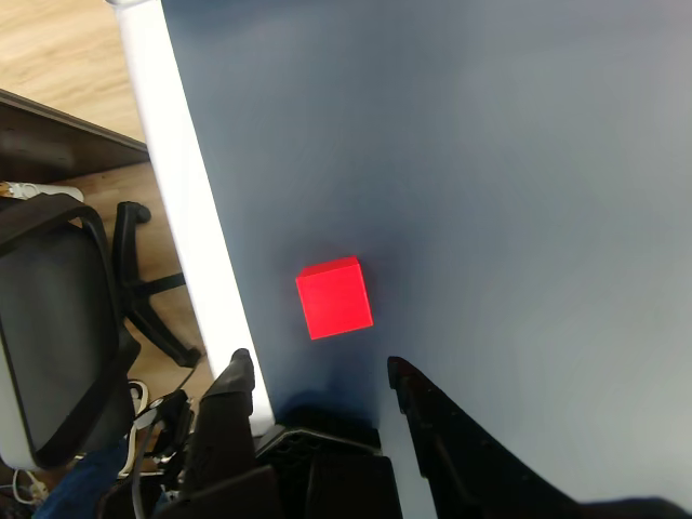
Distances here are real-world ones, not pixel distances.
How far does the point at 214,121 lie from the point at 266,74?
0.135 ft

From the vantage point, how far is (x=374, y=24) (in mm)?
146

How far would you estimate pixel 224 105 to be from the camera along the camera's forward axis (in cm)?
15.6

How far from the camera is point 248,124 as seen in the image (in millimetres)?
158

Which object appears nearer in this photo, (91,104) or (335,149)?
(335,149)

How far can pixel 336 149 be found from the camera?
161 mm

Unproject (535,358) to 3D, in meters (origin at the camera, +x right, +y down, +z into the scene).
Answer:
(0.144, 0.072, 0.194)

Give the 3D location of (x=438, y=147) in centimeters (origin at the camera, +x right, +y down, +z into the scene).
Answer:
(6.1, -6.8, 16.0)

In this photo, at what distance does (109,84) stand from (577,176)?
1226 mm

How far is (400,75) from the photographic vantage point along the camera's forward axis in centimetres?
15.2

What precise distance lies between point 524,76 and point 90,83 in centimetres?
123.4

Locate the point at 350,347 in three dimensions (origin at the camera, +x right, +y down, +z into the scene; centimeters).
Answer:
(0.9, 6.3, 19.1)

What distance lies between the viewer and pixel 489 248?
174 millimetres

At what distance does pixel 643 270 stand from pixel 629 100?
111 mm

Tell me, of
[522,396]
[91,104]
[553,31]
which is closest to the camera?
[553,31]

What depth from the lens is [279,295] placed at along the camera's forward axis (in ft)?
0.598

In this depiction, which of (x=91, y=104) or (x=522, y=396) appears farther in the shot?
(x=91, y=104)

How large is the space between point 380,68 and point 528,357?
0.715 feet

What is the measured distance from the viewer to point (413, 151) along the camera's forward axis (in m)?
0.161

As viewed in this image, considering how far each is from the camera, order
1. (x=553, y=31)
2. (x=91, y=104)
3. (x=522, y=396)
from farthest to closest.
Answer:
(x=91, y=104) → (x=522, y=396) → (x=553, y=31)

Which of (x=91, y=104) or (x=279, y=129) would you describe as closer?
(x=279, y=129)

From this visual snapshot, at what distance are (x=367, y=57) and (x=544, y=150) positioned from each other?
119 millimetres

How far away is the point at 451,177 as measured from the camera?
16.4cm
